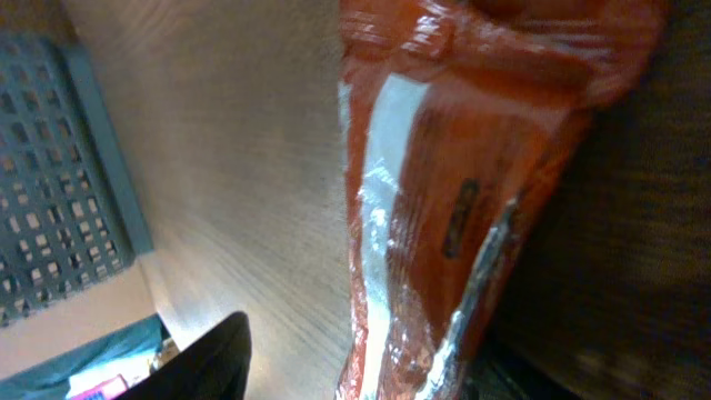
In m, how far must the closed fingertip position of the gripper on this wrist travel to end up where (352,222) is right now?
0.03

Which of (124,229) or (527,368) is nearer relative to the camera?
(527,368)

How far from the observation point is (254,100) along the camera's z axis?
148 mm

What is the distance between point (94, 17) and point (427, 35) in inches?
17.22

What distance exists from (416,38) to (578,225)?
0.05m

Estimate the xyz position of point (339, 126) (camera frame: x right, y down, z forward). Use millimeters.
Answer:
(-4, -22, 110)

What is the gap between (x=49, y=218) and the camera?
48.4 centimetres

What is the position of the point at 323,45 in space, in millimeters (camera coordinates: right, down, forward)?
(-8, -45, 105)

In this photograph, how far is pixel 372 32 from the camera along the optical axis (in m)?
0.09

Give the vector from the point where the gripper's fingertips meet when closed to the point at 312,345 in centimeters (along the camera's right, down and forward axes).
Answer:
(-1.9, 3.7, 8.1)

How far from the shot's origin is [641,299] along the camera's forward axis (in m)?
0.06

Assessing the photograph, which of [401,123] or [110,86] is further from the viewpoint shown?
[110,86]

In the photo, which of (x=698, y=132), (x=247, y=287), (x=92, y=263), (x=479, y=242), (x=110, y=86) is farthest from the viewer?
(x=92, y=263)

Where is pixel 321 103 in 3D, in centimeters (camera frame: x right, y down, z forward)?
(-1.0, -3.0, 11.4)

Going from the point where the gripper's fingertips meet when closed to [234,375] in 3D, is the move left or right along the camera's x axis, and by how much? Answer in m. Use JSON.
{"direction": "left", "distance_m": 0.027}

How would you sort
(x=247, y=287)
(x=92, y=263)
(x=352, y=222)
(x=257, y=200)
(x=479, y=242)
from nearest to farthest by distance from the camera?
1. (x=479, y=242)
2. (x=352, y=222)
3. (x=257, y=200)
4. (x=247, y=287)
5. (x=92, y=263)

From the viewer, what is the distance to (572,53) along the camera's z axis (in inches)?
2.21

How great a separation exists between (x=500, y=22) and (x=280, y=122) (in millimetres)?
92

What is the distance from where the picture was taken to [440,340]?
83 mm

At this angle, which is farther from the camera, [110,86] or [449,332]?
[110,86]

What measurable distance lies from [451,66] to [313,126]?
0.06 m

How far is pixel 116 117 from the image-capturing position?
45.4 centimetres

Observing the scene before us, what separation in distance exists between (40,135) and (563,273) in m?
0.61

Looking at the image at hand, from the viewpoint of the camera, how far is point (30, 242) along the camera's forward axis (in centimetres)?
47.4

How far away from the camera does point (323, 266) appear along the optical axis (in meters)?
0.14

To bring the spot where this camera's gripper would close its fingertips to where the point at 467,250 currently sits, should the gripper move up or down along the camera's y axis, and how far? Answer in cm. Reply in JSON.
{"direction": "up", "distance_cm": 2.4}
